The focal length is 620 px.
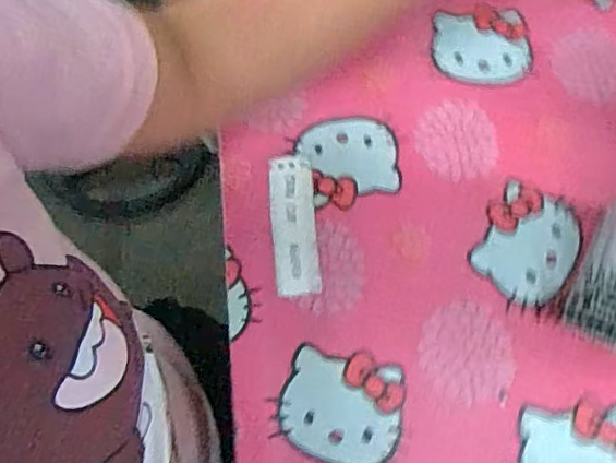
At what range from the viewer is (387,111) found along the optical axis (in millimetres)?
478

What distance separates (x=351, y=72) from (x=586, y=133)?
0.19m

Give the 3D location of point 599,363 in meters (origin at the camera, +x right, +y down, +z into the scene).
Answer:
(0.190, 0.086, 0.399)

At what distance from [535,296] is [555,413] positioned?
7.8 cm

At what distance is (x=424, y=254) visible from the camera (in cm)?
43.6

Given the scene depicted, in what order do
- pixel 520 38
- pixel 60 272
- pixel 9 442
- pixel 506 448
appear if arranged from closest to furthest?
pixel 9 442
pixel 60 272
pixel 506 448
pixel 520 38

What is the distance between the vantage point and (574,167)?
45.6cm

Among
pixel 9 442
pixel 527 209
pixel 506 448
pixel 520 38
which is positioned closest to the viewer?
pixel 9 442

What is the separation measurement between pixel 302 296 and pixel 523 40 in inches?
10.84

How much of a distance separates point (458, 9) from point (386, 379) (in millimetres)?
308

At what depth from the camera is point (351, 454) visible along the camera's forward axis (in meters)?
0.39

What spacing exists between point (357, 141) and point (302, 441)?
0.22 m

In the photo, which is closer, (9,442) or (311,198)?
(9,442)

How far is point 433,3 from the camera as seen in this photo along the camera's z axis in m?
0.51

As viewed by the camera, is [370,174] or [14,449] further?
[370,174]

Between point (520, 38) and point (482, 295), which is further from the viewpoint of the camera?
point (520, 38)

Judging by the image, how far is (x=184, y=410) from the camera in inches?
18.05

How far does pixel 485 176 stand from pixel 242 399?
0.775 feet

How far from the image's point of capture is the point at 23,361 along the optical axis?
24.7 cm

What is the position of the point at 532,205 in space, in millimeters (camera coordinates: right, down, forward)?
(163, -19, 445)

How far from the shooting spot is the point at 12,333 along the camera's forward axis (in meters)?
0.24

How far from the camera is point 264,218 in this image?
0.46 m

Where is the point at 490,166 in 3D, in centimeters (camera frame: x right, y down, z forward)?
(13.6, -4.9, 45.9)
